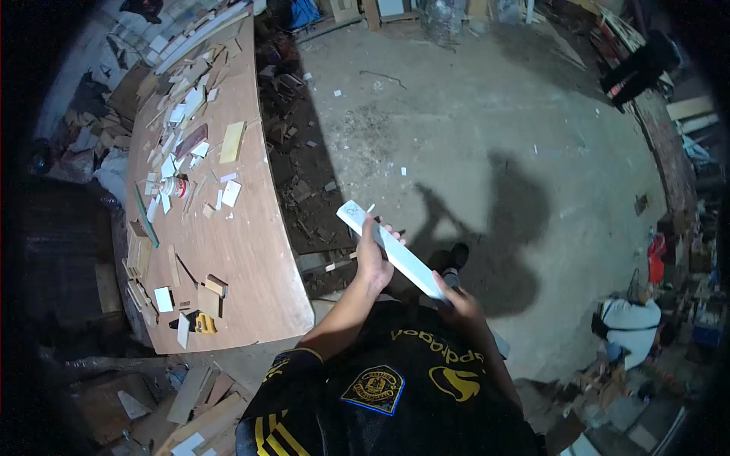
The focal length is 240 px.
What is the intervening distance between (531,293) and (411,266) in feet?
4.678

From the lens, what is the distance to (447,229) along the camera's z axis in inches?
55.38

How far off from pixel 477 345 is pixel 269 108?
196.4 cm

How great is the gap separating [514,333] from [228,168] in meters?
1.934

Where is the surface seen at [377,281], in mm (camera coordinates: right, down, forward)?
(0, 83, 426)

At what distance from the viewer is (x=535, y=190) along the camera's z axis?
4.634 ft

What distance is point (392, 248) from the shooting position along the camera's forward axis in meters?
0.473

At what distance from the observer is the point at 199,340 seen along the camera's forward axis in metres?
0.716

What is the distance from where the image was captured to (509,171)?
56.01 inches

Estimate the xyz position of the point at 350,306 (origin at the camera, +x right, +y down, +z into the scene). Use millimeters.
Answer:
(-50, 128, 413)

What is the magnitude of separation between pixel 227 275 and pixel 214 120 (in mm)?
685

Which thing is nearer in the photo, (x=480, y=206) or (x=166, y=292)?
(x=166, y=292)

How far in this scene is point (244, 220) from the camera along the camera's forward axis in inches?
28.33

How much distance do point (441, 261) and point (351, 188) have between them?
2.380 ft

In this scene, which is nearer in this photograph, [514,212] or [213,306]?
[213,306]

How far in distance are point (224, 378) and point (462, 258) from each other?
2.079 m

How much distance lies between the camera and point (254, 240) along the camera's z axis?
2.339 feet

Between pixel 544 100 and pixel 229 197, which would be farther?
pixel 544 100

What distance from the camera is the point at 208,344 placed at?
0.715 meters

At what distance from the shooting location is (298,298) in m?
0.699

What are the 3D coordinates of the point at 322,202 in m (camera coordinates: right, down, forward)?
(-0.356, -0.218, 1.473)
